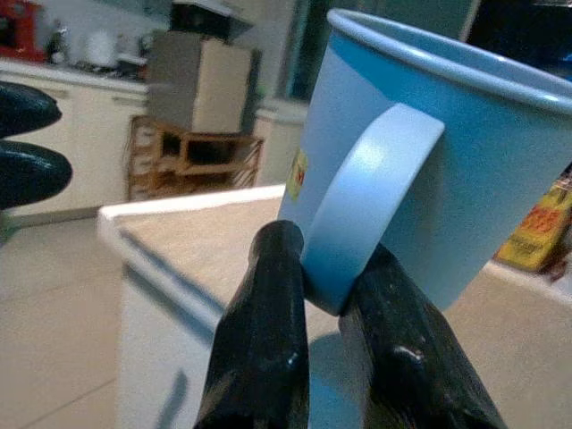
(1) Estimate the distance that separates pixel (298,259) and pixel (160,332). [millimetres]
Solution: 318
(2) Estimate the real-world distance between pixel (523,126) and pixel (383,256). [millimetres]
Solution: 47
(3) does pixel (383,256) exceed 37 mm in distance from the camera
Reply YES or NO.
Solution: YES.
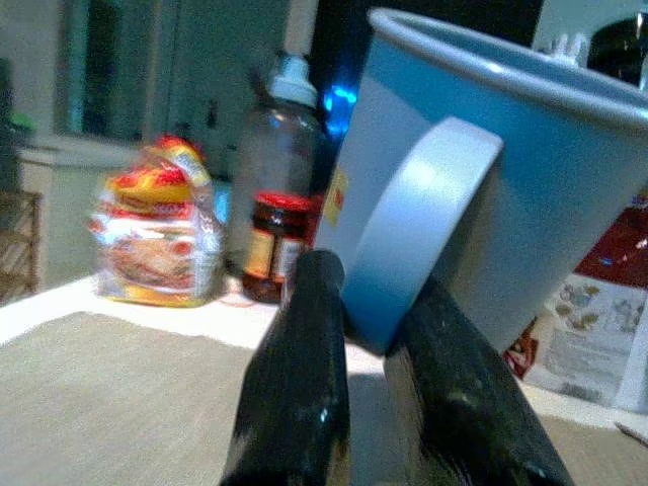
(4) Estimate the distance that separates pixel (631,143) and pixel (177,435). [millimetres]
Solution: 212
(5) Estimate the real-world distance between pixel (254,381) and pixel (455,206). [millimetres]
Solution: 46
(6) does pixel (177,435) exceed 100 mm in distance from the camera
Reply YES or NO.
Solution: YES.
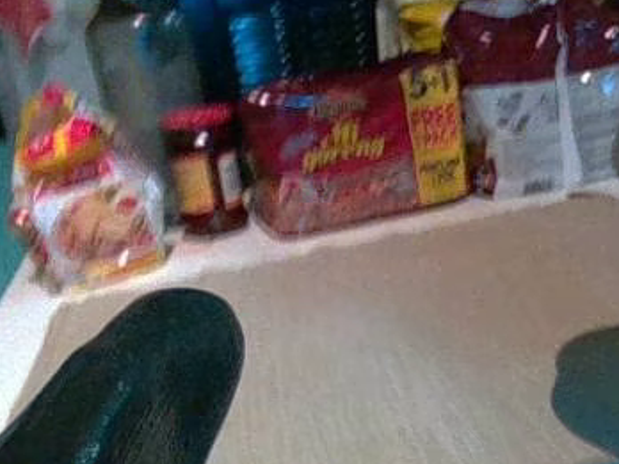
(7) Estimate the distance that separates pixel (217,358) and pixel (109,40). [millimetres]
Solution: 601
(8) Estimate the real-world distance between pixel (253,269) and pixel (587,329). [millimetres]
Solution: 259
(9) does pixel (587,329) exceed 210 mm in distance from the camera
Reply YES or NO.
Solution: YES.
